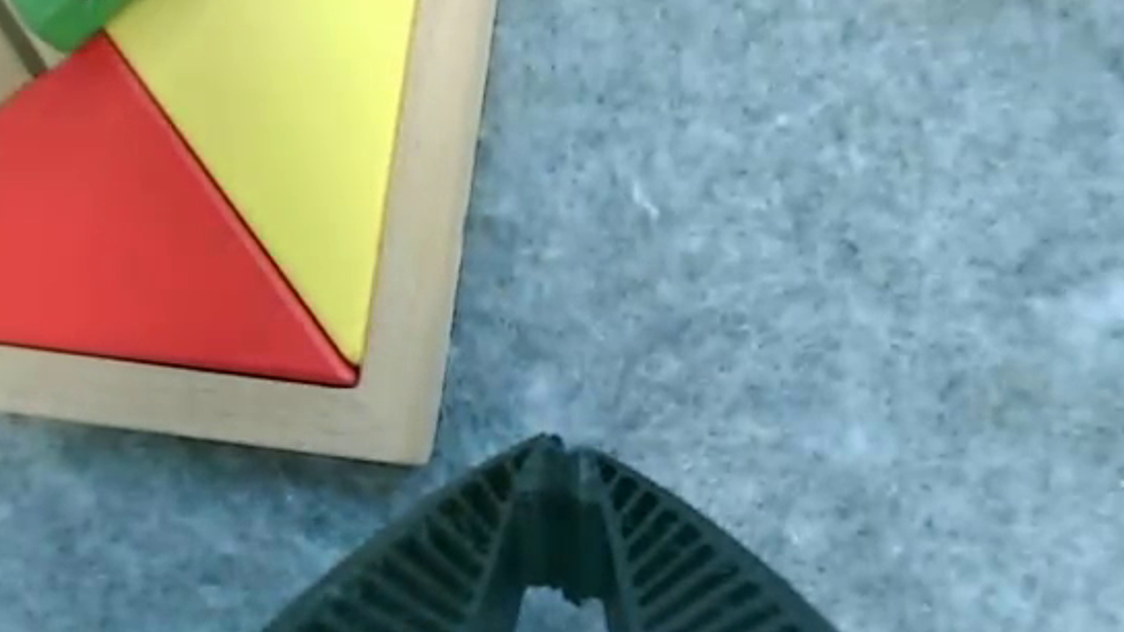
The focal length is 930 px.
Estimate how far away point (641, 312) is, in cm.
13.9
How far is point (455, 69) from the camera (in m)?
0.138
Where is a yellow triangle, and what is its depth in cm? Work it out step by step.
Location: (267, 46)
Opposite edges: (112, 33), (404, 78)
Apparent size = sqrt((404 - 112)**2 + (78 - 33)**2) = 295 px
Real size ~ 4.6 cm
Distance from the camera = focal length * real size / apparent size = 930 * 4.6 / 295 = 14.5 cm
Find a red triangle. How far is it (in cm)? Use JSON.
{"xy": [89, 238], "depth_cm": 13.7}
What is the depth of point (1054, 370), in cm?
13.3
